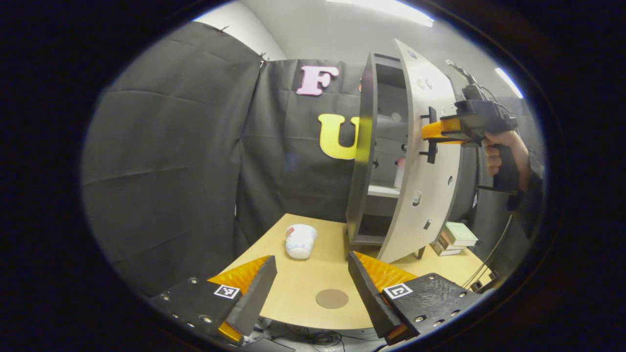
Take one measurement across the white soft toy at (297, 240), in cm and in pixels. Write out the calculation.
Physical size ≈ 11.3 cm
Edges: (285, 240), (314, 242)
Size in pixels = √((314 - 285)² + (242 - 240)²) = 29 px
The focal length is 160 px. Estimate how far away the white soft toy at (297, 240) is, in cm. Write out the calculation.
Depth = focal length × physical size / size in pixels = 160 × 11.3 / 29 = 62.3 cm
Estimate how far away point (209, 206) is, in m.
0.752
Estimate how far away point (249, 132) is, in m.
0.943
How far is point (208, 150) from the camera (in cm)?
71.4
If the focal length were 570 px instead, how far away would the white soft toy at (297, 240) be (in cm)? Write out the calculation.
Depth = focal length × physical size / size in pixels = 570 × 11.3 / 29 = 222.1 cm
